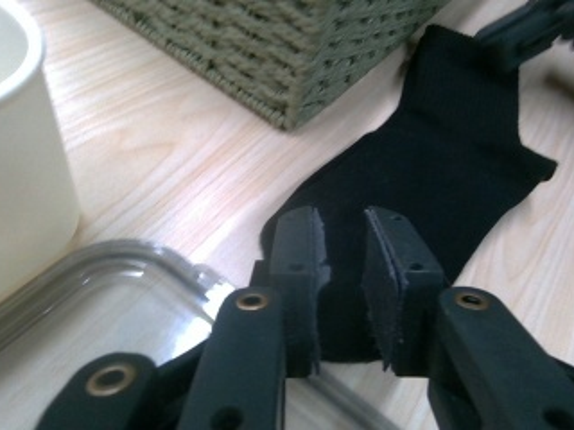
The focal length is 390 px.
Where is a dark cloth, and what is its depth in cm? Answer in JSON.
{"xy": [443, 167], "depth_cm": 21.1}
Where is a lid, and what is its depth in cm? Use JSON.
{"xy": [122, 300], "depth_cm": 13.8}
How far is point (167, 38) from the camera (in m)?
0.212
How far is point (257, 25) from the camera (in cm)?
17.5
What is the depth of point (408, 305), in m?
0.077
